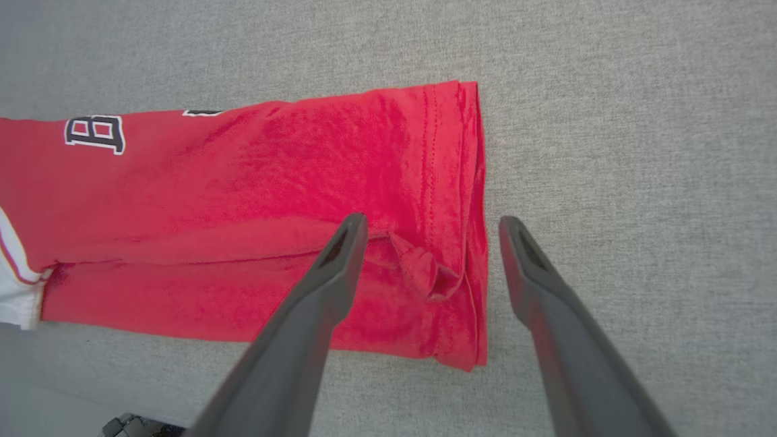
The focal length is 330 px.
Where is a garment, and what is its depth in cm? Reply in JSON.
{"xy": [176, 208], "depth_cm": 20.1}
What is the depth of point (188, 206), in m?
0.199
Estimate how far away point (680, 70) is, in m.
0.154
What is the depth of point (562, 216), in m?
0.156
